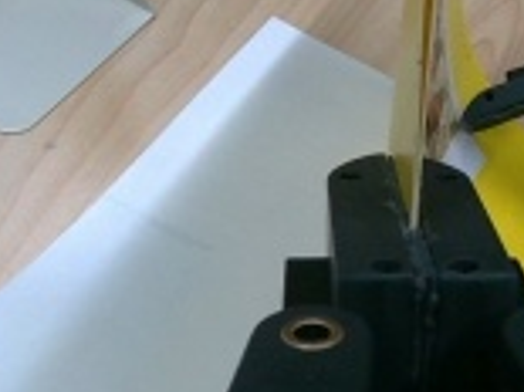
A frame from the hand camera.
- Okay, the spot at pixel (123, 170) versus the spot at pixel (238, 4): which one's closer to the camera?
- the spot at pixel (123, 170)
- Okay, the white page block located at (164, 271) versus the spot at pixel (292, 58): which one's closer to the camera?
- the white page block located at (164, 271)
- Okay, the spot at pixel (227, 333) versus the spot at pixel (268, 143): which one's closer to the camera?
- the spot at pixel (227, 333)
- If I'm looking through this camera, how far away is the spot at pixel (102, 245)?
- approx. 26 cm
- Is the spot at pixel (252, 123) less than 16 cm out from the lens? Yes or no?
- no
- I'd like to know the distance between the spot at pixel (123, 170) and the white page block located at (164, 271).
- approx. 5 cm
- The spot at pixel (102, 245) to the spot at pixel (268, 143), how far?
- approx. 8 cm
